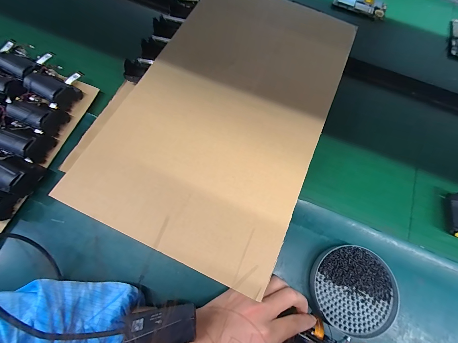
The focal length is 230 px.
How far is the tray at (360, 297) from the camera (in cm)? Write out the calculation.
Edge pixels: (355, 245), (355, 338)
Real size ≈ 13.1 cm
Size in the image = 338 - 245 = 93 px
Depth = focal length * real size / size in the image = 230 * 13.1 / 93 = 32.4 cm
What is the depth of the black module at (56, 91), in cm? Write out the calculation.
Edge pixels: (26, 75), (76, 101)
Real size ≈ 9.7 cm
Size in the image = sqrt((76 - 26)^2 + (101 - 75)^2) = 56 px
Depth = focal length * real size / size in the image = 230 * 9.7 / 56 = 39.8 cm
